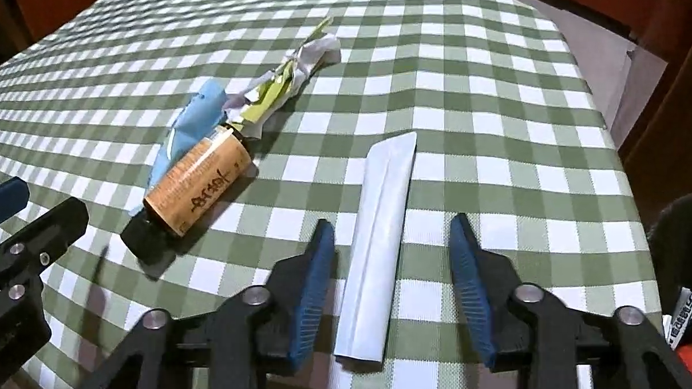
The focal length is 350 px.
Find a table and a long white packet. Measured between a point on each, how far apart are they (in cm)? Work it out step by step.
Table: at (501, 112), depth ~ 17.1 cm
Long white packet: at (378, 243), depth ~ 11.8 cm
Difference in the image plane ~ 7.8 cm
Depth difference = 17.1 - 11.8 = 5.3 cm
Distance = sqrt(difference in the image plane**2 + depth difference**2) = sqrt(7.8**2 + 5.3**2) = 9.4 cm
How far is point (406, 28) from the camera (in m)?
0.227
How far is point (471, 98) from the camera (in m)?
0.178
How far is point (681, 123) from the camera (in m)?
0.411
